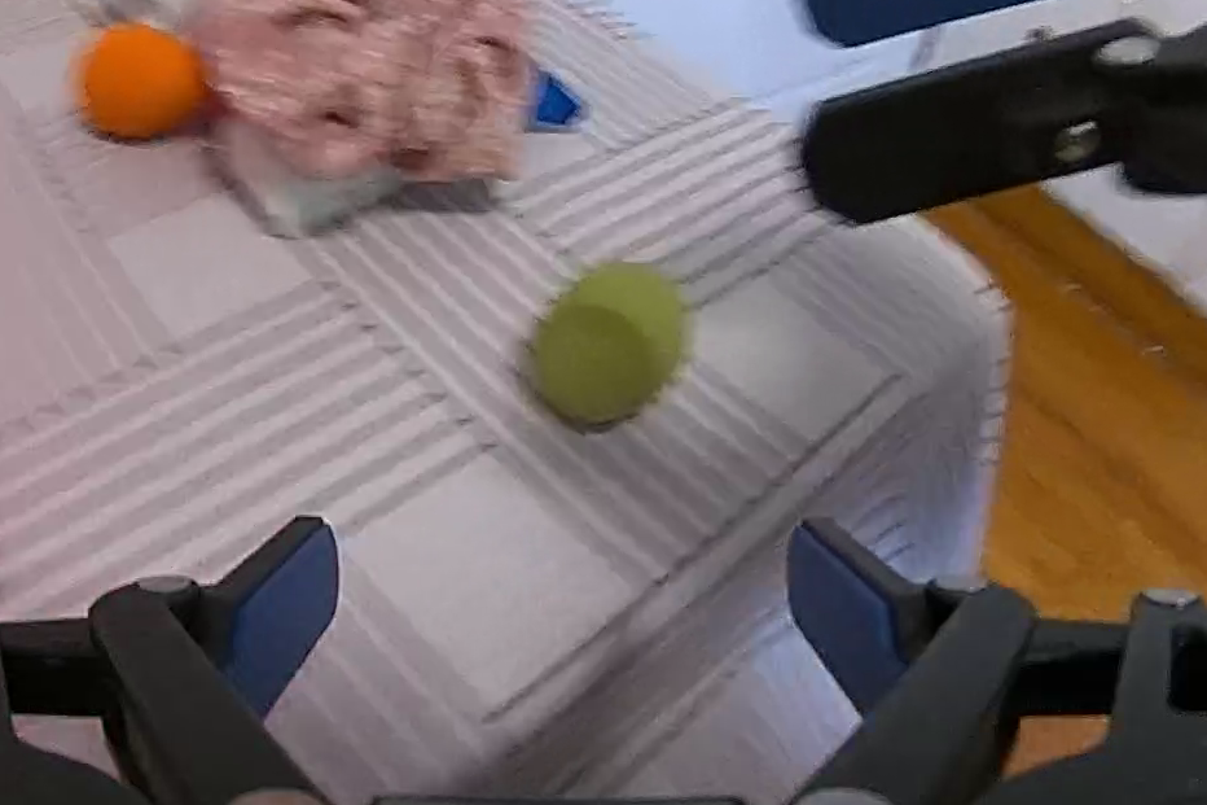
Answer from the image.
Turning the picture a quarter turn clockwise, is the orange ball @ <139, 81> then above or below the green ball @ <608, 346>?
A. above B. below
A
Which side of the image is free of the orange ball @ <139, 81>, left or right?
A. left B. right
B
